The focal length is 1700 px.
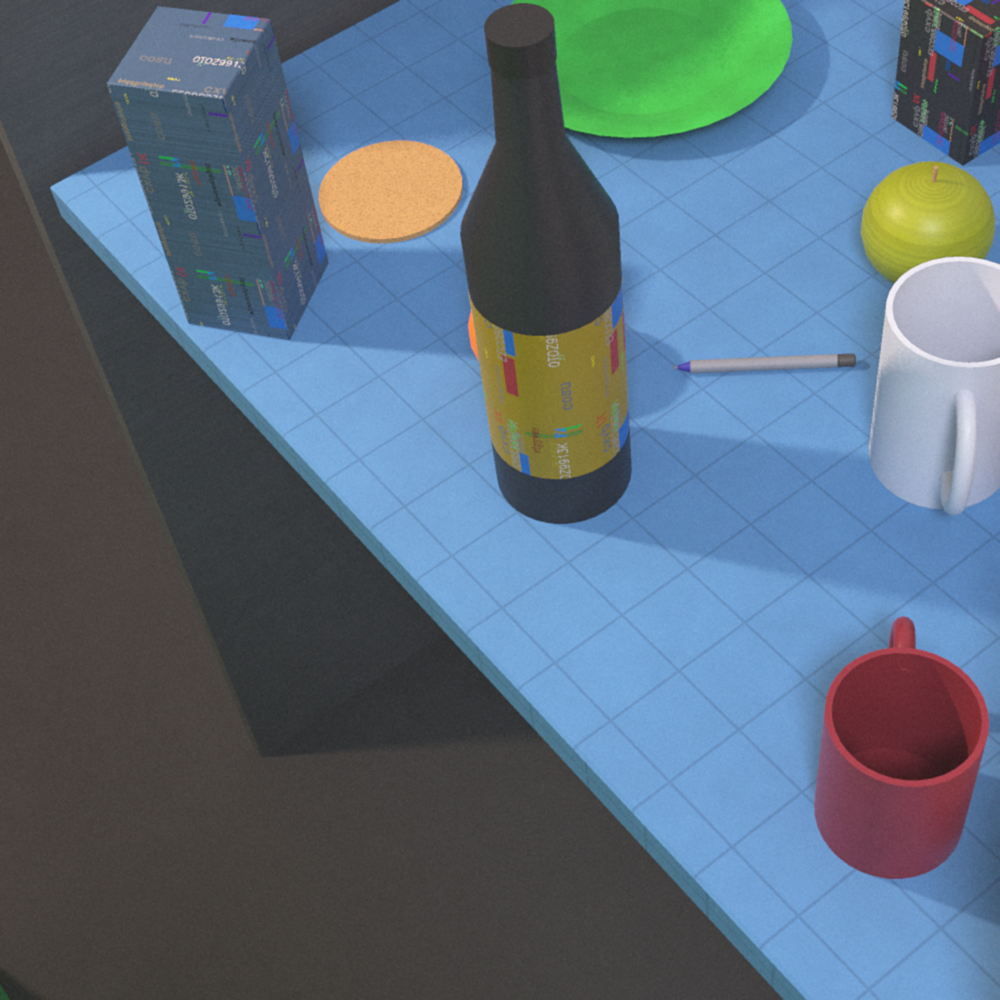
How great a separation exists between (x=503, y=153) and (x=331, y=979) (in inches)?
42.04

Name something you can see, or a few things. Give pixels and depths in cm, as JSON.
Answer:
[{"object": "pen", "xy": [768, 363], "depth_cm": 98.1}]

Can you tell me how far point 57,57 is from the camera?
1.11 meters

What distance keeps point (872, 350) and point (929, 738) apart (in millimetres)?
272

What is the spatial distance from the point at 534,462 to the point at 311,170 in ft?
1.12

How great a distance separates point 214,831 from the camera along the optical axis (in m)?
1.73

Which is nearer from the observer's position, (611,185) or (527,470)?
(527,470)

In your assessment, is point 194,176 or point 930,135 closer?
point 194,176

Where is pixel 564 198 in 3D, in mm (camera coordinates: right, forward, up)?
(29, 771, 136)

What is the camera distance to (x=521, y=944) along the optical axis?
1.63 metres

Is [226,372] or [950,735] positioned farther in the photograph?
[226,372]

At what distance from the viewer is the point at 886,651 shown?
76.1 cm

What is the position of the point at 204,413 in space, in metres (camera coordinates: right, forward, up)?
(-0.244, 1.404, 0.071)

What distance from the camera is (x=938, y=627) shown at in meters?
0.87

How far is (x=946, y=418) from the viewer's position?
0.86 metres

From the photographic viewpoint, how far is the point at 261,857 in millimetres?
1707

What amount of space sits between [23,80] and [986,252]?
616 mm

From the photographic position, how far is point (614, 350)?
0.85 meters
